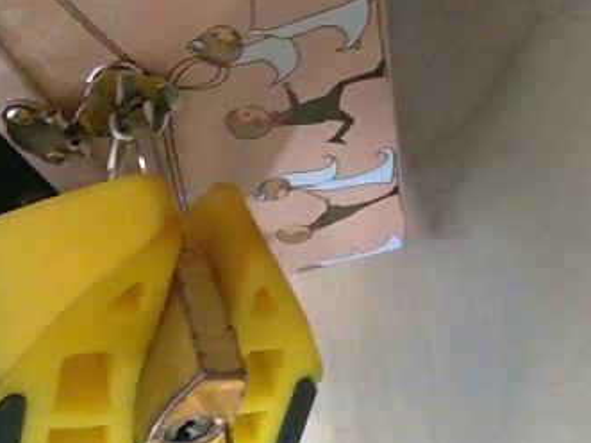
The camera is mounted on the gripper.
Along the camera's viewing axis, the surface at (327, 295) is 37.0 cm out.
The padlock seen at (195, 390) and the surface at (507, 54) are 13.5 cm apart.
The picture puts the padlock seen at (195, 390) at a depth of 9.8 cm.
Seen from the camera, of the surface at (86, 434) and the surface at (507, 54) the further one is the surface at (507, 54).
A straight line from the surface at (536, 75) to the surface at (461, 36) would be 4.0 cm long.
The depth of the surface at (522, 168) is 19.0 cm.
Along the optical axis, the surface at (461, 36) is offset behind the surface at (536, 75) by 3.4 cm.
The depth at the surface at (99, 220) is 10.4 cm.
